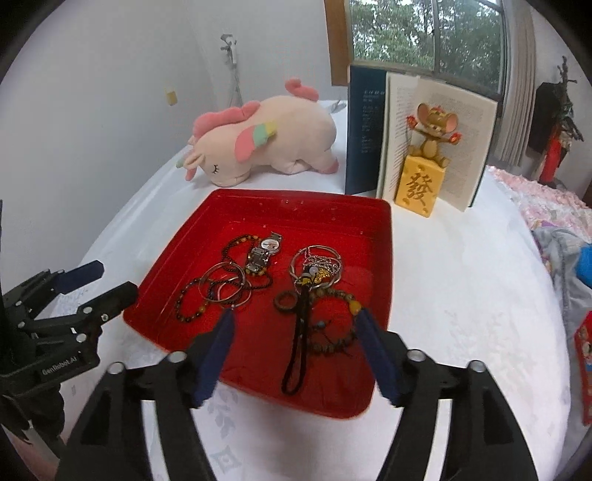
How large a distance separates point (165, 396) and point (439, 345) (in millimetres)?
243

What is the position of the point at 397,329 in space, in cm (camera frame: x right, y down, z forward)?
(10.7, 8.1, 21.2)

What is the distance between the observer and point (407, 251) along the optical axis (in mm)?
281

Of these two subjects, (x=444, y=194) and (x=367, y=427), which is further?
(x=444, y=194)

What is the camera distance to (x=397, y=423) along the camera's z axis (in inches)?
5.86

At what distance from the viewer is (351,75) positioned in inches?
8.78

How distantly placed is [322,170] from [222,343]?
392 millimetres

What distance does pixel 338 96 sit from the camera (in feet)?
4.633

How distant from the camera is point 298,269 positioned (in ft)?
0.921

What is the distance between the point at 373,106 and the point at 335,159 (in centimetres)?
15.7

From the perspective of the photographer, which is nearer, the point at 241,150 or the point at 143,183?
the point at 241,150

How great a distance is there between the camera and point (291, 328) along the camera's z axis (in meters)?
0.232

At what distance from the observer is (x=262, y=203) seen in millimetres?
313

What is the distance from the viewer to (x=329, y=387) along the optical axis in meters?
0.184

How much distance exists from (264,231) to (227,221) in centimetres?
6.9

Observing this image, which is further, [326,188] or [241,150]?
[326,188]

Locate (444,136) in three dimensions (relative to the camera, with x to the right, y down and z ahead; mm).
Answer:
(212, -165, 241)

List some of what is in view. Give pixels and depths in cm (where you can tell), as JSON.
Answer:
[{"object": "open book", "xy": [471, 145], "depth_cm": 23.6}, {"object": "small dark ring", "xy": [286, 300]}, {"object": "pink unicorn plush", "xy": [266, 138], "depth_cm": 34.0}, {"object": "long black cord", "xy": [298, 348]}, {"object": "mouse figurine", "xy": [426, 162], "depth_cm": 27.4}, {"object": "brown bead bracelet", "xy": [339, 326]}]
